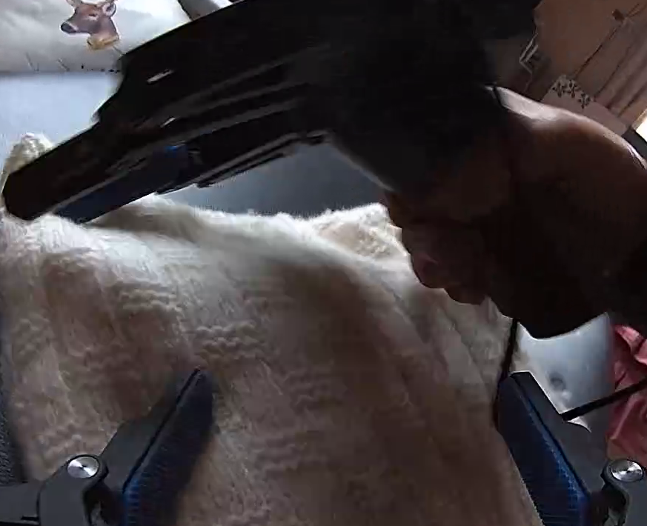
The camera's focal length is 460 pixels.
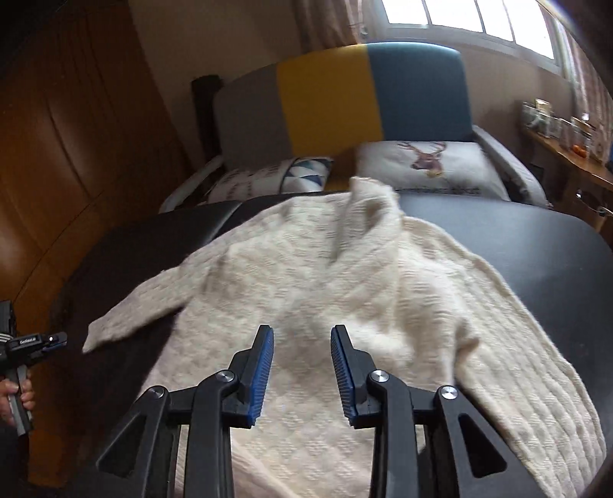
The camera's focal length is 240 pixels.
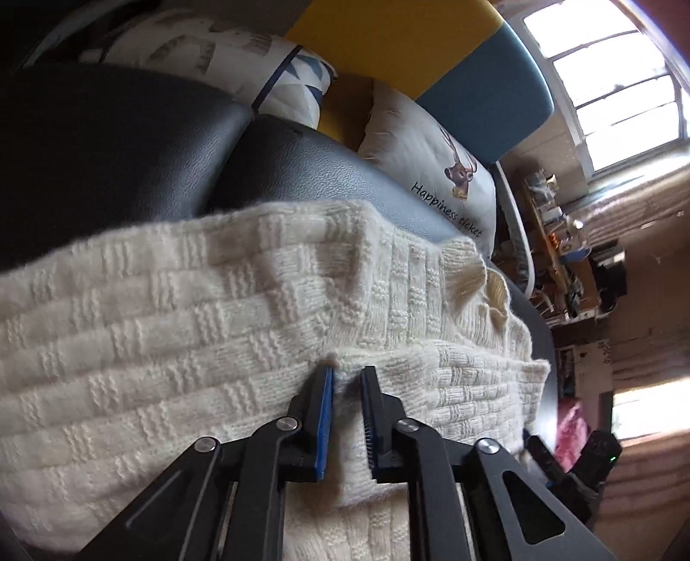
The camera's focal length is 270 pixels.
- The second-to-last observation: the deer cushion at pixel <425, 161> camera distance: 60.2 centimetres.
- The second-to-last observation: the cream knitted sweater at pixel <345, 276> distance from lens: 23.3 centimetres.
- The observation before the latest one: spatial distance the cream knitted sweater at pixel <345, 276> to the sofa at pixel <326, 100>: 82.5 centimetres.
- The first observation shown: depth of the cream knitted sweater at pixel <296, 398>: 12.4 centimetres.
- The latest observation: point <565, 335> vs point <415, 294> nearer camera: Point <415, 294>.
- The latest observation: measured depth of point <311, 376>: 12.8 centimetres.
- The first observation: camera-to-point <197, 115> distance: 10.1 centimetres.
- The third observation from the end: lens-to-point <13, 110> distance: 26.8 centimetres.
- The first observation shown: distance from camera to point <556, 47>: 238.9 centimetres.
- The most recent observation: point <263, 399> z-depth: 11.4 centimetres.
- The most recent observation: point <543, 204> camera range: 92.7 centimetres.
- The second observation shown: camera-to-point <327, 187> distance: 84.1 centimetres.
